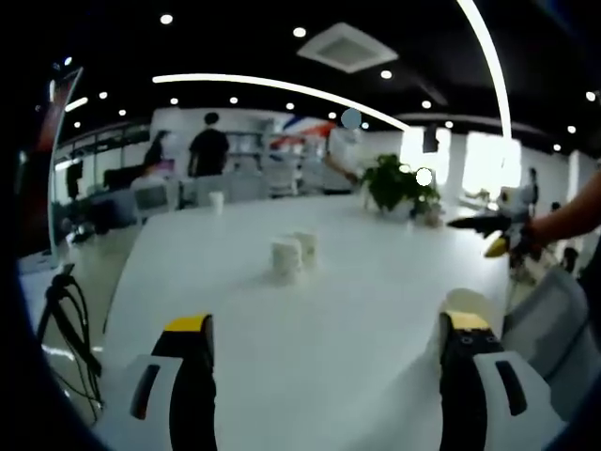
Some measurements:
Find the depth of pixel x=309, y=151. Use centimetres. 510.7
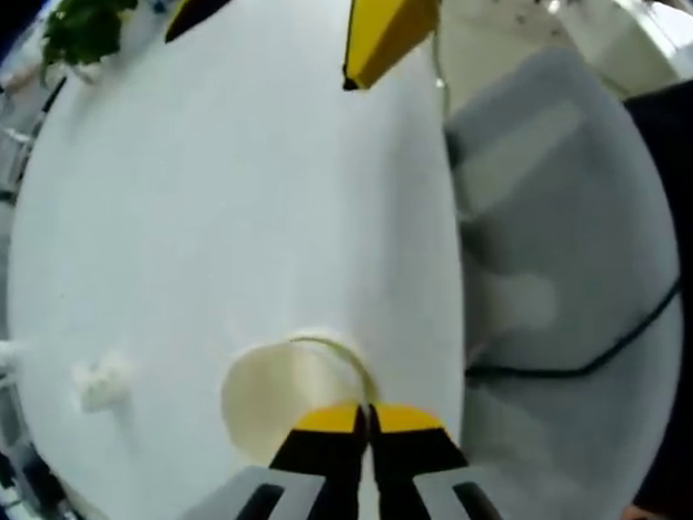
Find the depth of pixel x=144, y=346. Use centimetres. 23.7
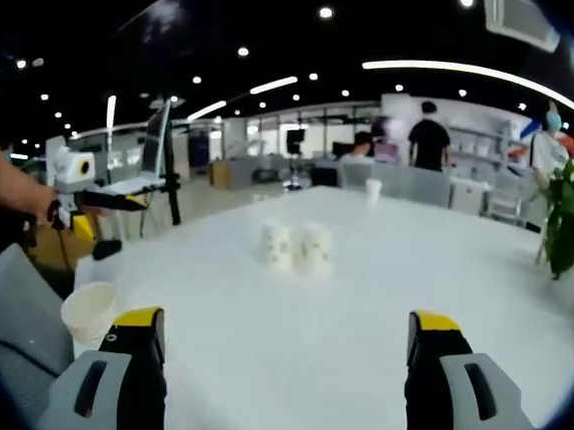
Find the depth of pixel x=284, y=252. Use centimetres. 37.3
